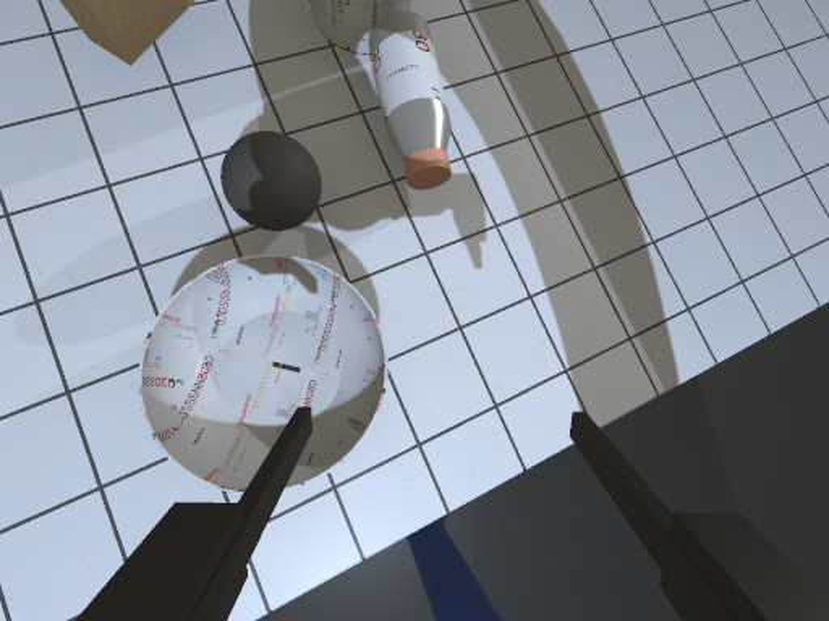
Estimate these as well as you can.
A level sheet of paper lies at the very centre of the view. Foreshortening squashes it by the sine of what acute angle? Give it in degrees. 77
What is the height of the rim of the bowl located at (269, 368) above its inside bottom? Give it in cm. 4
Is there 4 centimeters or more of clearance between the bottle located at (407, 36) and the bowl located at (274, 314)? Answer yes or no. Yes
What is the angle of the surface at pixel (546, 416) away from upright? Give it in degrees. 90
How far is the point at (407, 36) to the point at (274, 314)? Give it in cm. 20
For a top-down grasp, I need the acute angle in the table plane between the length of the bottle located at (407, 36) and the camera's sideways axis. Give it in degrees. 79
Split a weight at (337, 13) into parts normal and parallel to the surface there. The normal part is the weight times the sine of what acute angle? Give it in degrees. 0
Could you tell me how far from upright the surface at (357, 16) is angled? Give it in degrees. 0
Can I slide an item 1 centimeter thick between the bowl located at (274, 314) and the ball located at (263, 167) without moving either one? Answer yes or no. Yes
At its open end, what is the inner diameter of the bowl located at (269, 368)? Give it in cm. 12
